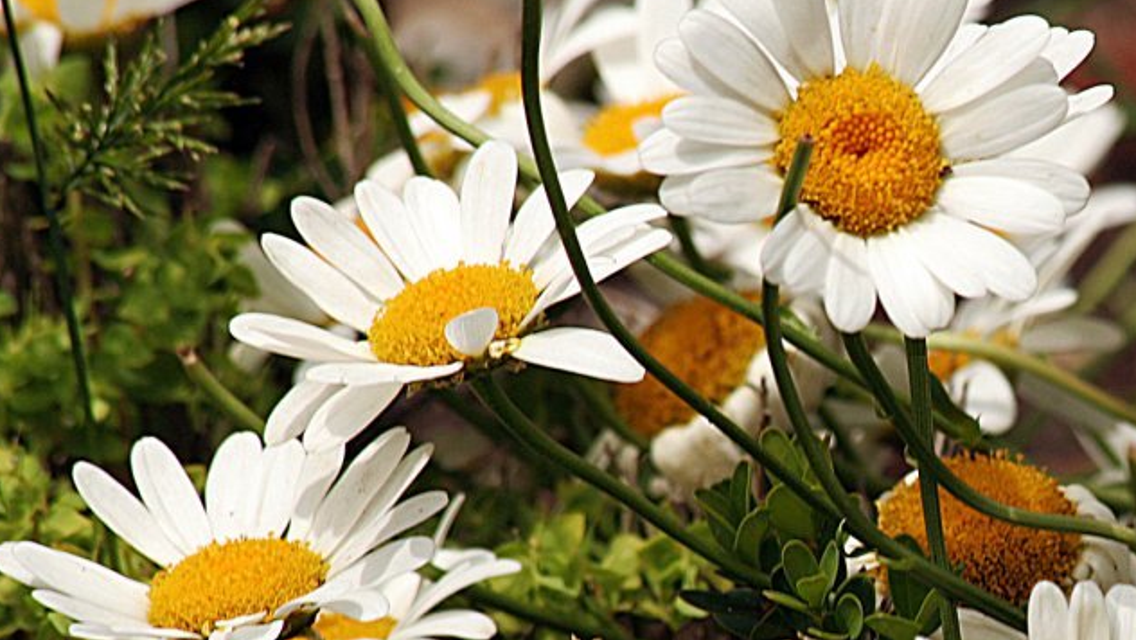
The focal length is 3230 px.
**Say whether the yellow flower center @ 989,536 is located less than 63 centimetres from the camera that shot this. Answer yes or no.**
Yes.

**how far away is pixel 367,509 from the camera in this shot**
Roughly 35.2 centimetres.

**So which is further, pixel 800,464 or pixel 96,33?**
Pixel 96,33.

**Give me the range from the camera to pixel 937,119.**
Roughly 34.5 centimetres.

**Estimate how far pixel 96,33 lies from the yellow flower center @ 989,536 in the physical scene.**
Roughly 15.9 centimetres.

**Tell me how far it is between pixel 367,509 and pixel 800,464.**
Roughly 4.8 centimetres.

